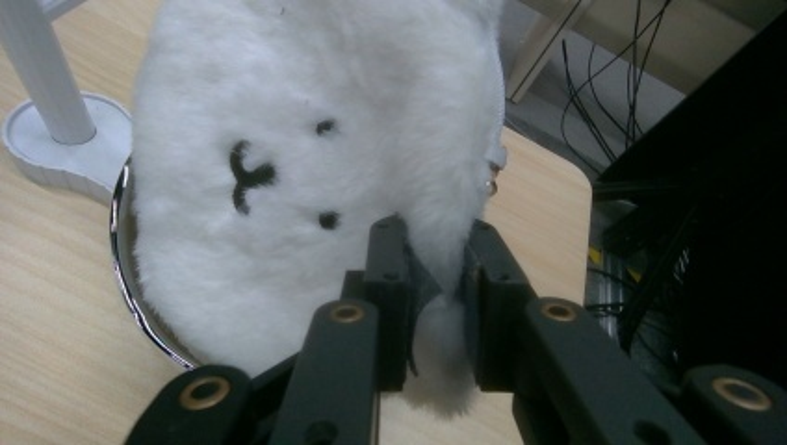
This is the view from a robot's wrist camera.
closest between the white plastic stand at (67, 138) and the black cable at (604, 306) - the white plastic stand
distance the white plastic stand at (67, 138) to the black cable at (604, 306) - 121.9 cm
